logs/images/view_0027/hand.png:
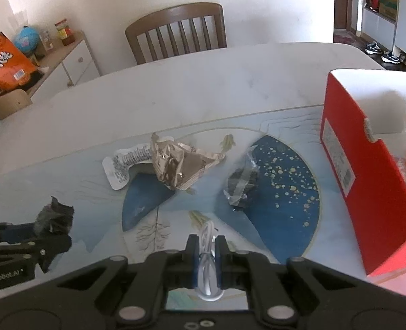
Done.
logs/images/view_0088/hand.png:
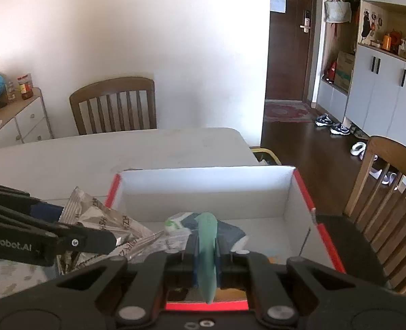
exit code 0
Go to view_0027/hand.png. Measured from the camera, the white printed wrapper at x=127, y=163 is 13.7 in away.
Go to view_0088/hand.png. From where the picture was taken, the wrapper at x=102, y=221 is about 7.7 in away.
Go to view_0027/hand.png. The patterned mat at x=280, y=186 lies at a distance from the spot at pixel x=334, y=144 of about 3.4 in.
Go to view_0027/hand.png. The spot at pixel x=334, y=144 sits 10.9 in from the camera.
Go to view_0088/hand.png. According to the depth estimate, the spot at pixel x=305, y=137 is 91.2 in from the camera.
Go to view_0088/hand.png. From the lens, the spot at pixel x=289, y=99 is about 119.5 in away.
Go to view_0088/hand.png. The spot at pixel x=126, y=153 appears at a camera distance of 24.9 in.
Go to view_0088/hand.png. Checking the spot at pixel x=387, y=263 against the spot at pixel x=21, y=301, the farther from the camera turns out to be the spot at pixel x=387, y=263.
